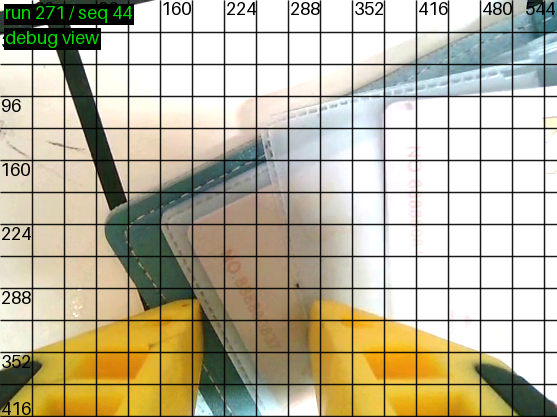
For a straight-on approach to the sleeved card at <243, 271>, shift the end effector 0.3 cm to the left and 1.4 cm up.
